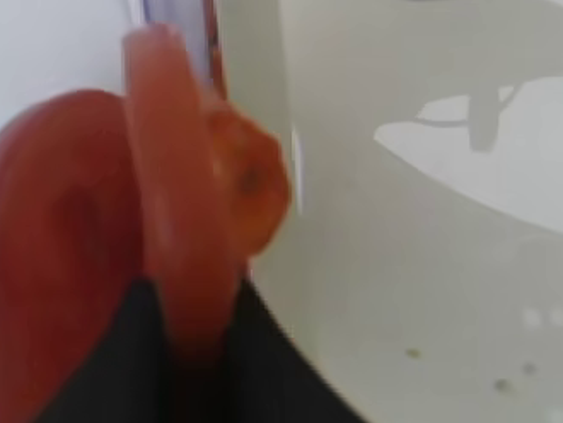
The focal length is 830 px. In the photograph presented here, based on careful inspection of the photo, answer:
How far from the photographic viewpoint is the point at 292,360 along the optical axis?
94 millimetres

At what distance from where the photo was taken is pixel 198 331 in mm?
99

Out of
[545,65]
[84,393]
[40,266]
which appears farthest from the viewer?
[545,65]

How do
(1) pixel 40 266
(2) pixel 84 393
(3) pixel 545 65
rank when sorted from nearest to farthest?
(2) pixel 84 393 < (1) pixel 40 266 < (3) pixel 545 65

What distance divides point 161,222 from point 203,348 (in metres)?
0.02

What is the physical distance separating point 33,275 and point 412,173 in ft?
0.28

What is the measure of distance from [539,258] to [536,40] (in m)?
0.05

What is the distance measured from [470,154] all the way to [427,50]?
0.02 m

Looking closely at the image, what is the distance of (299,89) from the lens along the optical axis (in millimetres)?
177

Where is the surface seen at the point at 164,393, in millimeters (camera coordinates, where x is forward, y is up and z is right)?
(93, -20, -13)

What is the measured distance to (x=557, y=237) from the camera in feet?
0.61

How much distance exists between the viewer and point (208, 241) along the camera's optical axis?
9.6 cm

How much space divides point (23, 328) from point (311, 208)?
2.98 inches

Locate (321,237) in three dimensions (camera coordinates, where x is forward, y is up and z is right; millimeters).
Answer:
(192, -6, 9)

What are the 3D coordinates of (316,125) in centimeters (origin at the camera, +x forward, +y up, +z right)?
(18.0, 1.9, 0.7)

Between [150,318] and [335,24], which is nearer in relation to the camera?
[150,318]

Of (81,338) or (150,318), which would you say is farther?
(81,338)

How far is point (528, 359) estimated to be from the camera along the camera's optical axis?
198 mm

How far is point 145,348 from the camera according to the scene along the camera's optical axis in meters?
0.10

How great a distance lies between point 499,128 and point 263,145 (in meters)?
0.06

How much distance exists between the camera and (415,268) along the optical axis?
0.629 ft

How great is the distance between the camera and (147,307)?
4.14 inches

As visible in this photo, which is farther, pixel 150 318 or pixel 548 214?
pixel 548 214
